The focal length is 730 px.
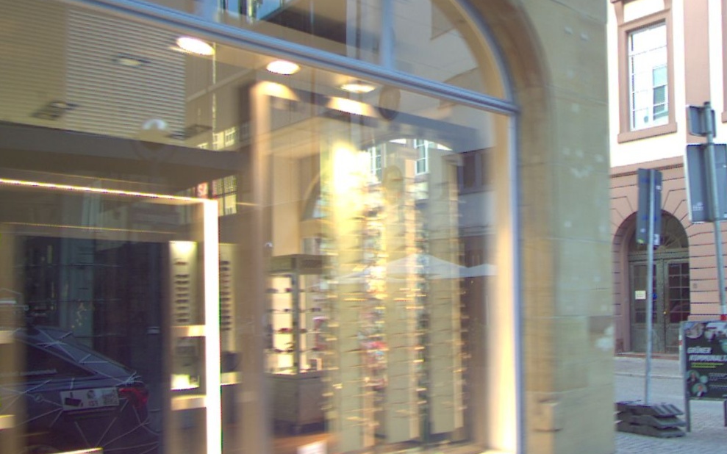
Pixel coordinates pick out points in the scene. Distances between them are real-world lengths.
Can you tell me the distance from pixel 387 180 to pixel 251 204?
101cm

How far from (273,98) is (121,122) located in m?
3.55

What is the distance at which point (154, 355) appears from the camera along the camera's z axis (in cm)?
357

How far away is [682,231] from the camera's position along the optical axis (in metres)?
22.0

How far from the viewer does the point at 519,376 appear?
428 cm

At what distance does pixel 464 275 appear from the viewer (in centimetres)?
457

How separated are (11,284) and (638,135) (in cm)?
1799

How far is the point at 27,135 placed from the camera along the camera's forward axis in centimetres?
802

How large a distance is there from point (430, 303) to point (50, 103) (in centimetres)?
377

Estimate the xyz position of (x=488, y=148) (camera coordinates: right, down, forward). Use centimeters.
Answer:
(80, -48, 474)

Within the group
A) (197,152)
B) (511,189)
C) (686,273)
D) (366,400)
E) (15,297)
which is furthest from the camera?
(686,273)

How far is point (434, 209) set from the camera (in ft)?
14.9

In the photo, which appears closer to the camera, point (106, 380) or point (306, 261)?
point (106, 380)

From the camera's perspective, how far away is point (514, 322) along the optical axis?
4311 mm

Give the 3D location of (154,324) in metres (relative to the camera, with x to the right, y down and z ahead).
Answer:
(-1.04, 0.47, 3.61)

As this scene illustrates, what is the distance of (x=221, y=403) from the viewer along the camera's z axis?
9.16 m

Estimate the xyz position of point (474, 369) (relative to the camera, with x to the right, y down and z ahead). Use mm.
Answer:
(706, 878, 4582)

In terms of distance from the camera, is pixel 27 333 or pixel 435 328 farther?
pixel 435 328

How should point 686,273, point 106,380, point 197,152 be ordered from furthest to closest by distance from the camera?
1. point 686,273
2. point 197,152
3. point 106,380

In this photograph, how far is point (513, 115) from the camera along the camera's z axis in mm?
4424

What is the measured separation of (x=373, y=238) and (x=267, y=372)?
0.89 m

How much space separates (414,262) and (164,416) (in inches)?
217

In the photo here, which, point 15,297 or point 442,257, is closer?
point 15,297
